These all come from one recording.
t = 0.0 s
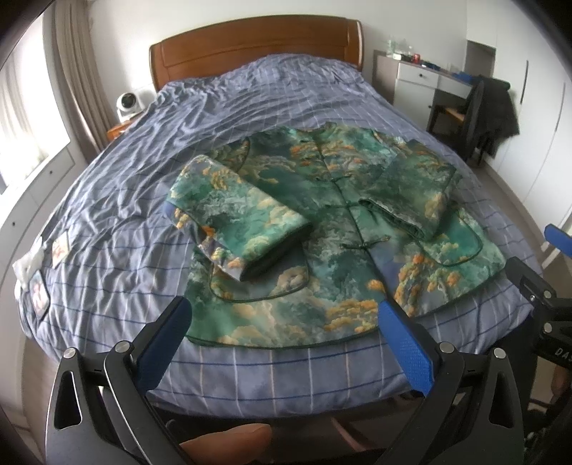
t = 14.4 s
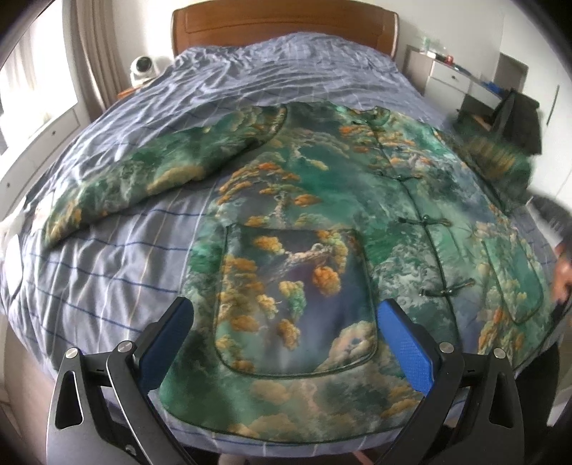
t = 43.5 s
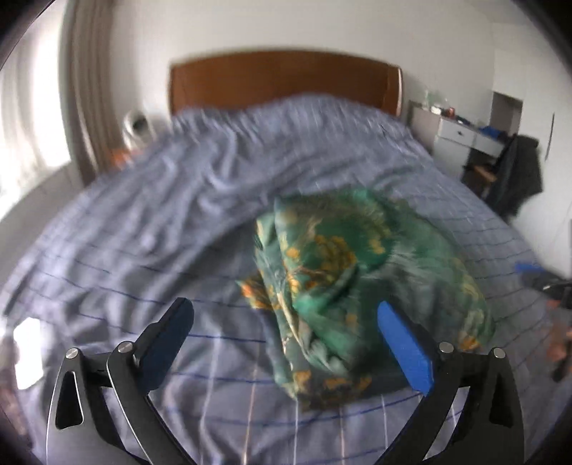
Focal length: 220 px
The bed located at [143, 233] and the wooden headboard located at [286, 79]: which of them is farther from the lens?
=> the wooden headboard
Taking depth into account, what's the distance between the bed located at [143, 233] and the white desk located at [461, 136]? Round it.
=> 207 cm
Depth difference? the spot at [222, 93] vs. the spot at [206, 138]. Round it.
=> 46 cm
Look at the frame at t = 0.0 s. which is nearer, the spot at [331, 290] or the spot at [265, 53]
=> the spot at [331, 290]
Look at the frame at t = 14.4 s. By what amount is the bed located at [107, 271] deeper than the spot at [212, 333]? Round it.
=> 6 cm
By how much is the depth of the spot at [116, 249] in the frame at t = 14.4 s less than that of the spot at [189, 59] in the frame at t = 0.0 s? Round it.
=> 114 cm
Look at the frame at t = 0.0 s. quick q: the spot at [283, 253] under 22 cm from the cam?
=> no
